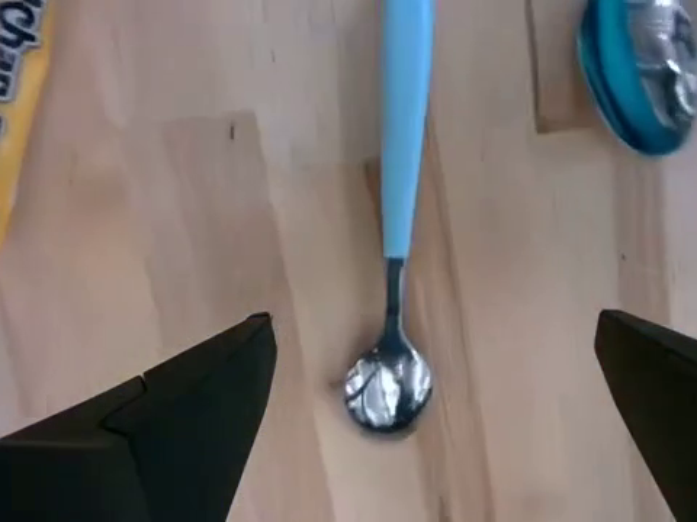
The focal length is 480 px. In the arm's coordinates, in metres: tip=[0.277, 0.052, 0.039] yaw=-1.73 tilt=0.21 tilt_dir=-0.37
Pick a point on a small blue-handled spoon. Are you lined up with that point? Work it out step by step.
Small blue-handled spoon: at (395, 234)
Where the gripper would land: (428, 290)
Gap right in the picture ≈ -0.011 m
Gap up in the picture ≈ 0.019 m
Picture right, in the arm's axes = (cos(yaw), sin(yaw)) = (cos(-1.73), sin(-1.73)) = (-0.159, -0.987)
Picture up, in the arm's axes = (-sin(yaw), cos(yaw)) = (0.987, -0.159)
Move = gap right × picture right + gap up × picture up = -0.011 × (-0.159, -0.987) + 0.019 × (0.987, -0.159) = (0.021, 0.008) m
Target = tip + move = (0.277, 0.052) + (0.021, 0.008) = (0.298, 0.060) m
Distance to move = √(0.021² + 0.008²) = 0.022 m
Lined up (within 0.02 m)? 0.022 ≥ 0.02, so no
